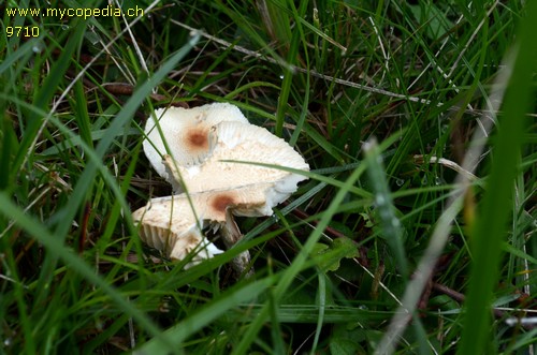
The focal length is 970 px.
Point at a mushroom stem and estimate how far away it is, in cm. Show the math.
Position in the image: (231, 241)
Edges: (226, 210), (247, 278)
Size in pixels = √((247 − 226)² + (278 − 210)²) = 71 px
Physical size ≈ 2.0 cm
Depth = focal length × physical size ÷ size in pixels = 970 × 2.0 ÷ 71 = 27.3 cm
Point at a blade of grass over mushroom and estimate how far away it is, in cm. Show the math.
Position in the image: (100, 153)
Edges: (40, 289), (194, 35)
Size in pixels = √((194 − 40)² + (289 − 35)²) = 297 px
Physical size ≈ 6.8 cm
Depth = focal length × physical size ÷ size in pixels = 970 × 6.8 ÷ 297 = 22.2 cm
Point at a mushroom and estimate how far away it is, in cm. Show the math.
Position in the image: (215, 177)
Edges: (142, 226), (275, 136)
Size in pixels = √((275 − 142)² + (226 − 136)²) = 161 px
Physical size ≈ 4.4 cm
Depth = focal length × physical size ÷ size in pixels = 970 × 4.4 ÷ 161 = 26.5 cm
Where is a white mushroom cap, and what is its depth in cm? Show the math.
Position in the image: (245, 173)
Edges: (164, 163), (308, 169)
Size in pixels = √((308 − 164)² + (169 − 163)²) = 144 px
Physical size ≈ 3.9 cm
Depth = focal length × physical size ÷ size in pixels = 970 × 3.9 ÷ 144 = 26.3 cm
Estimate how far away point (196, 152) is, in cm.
28.3
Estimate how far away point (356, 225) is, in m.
0.286
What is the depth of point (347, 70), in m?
0.325
